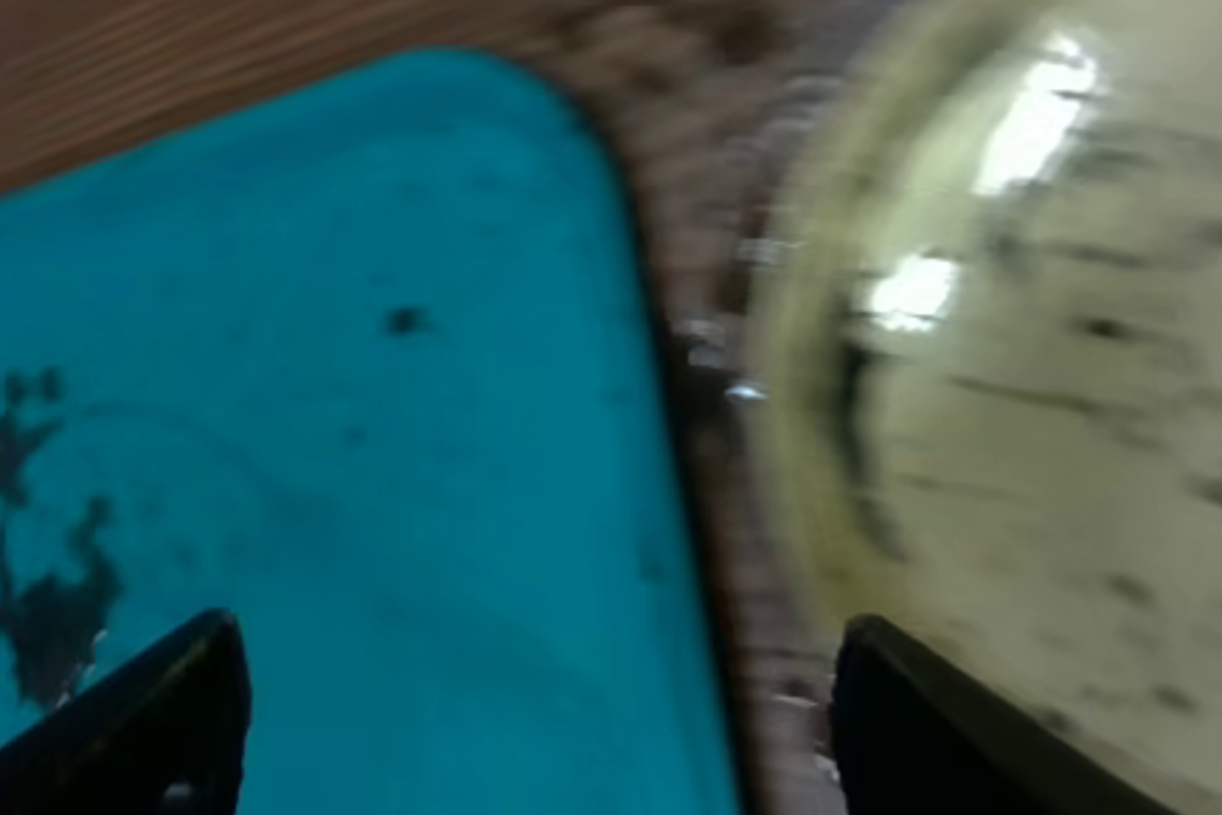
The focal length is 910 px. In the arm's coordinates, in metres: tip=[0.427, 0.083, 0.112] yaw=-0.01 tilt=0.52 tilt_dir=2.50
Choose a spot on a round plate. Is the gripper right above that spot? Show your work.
Round plate: pixel (1096, 321)
Spot straight below the gripper: (765, 425)
Offset right in the image: about 0.060 m
Offset up in the image: about 0.028 m
Image right, in the arm's axes = (cos(yaw), sin(yaw)) = (cos(-0.01), sin(-0.01)) = (1.000, -0.010)
Image up, in the arm's axes = (-sin(yaw), cos(yaw)) = (0.010, 1.000)
Move = offset right * image right + offset up * image up = 0.060 * (1.000, -0.010) + 0.028 * (0.010, 1.000) = (0.060, 0.027) m
New position = tip + move = (0.427, 0.083) + (0.060, 0.027) = (0.487, 0.110) m
Distance to move = sqrt(0.060^2 + 0.027^2) = 0.066 m
Lined up (within 0.02 m)? 0.066 >= 0.02, so no
